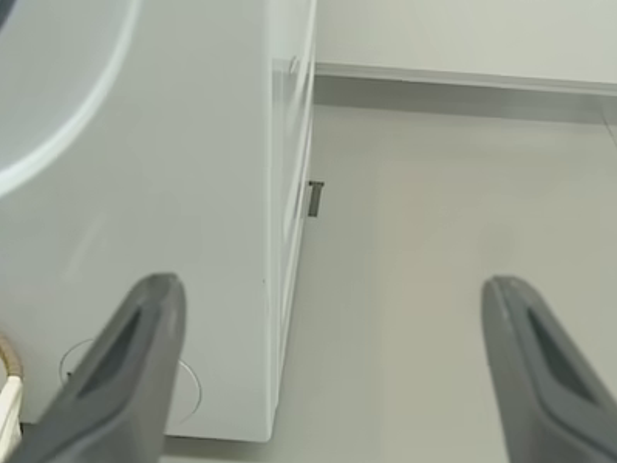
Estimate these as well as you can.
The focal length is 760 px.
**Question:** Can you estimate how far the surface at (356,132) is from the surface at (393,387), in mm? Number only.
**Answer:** 471

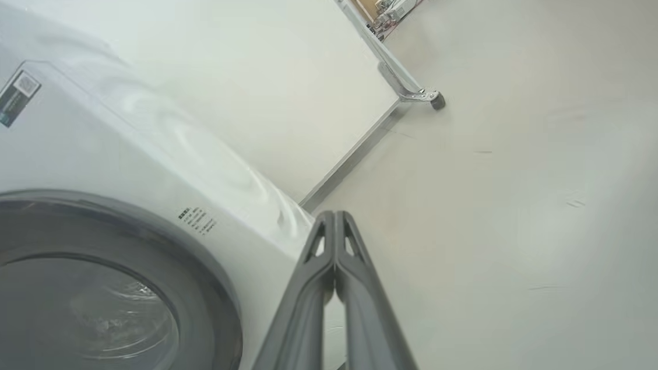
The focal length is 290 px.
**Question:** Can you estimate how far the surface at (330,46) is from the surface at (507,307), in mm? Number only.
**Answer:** 871

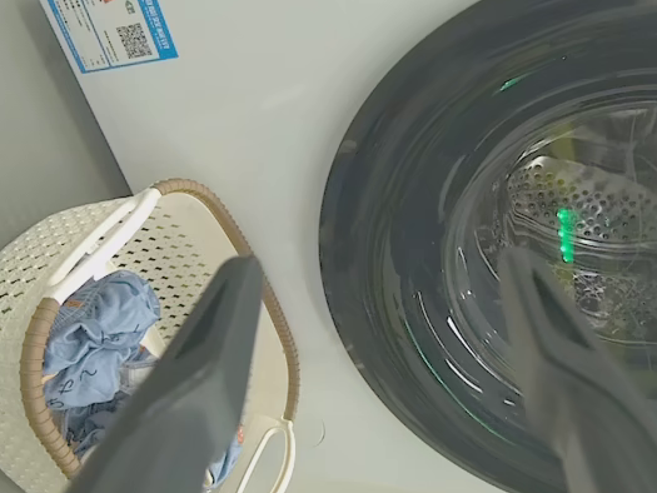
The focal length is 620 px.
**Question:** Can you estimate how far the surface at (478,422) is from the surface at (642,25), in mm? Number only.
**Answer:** 355

